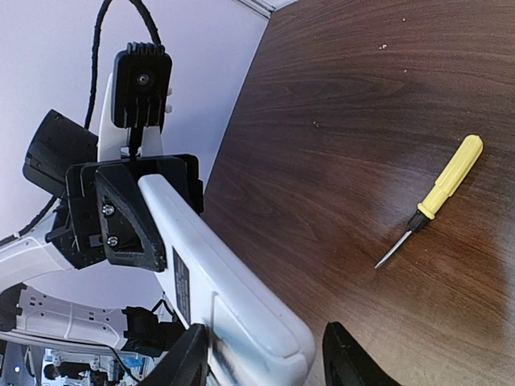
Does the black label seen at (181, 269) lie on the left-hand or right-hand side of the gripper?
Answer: From what I can see, left.
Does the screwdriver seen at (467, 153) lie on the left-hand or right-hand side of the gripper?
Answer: From what I can see, right.
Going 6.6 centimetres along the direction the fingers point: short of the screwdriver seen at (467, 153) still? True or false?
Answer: True.
